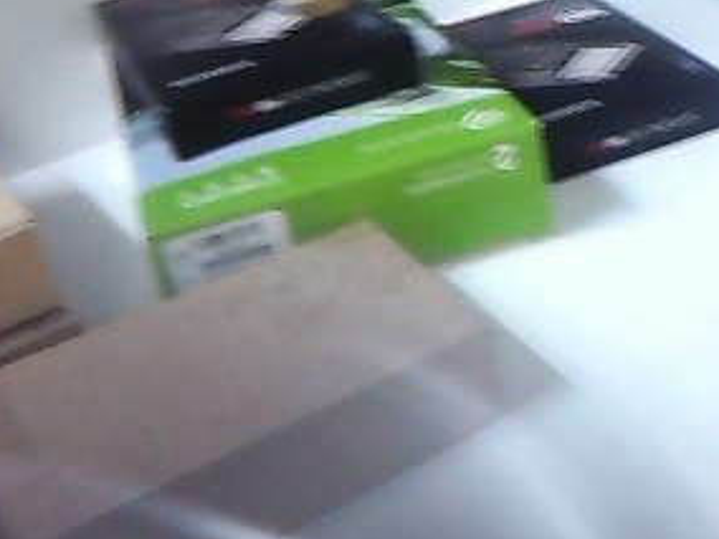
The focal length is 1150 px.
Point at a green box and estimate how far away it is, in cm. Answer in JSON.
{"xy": [439, 160], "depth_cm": 41.0}
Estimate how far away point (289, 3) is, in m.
0.500
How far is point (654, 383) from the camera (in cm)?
36.3
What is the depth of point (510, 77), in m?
0.514
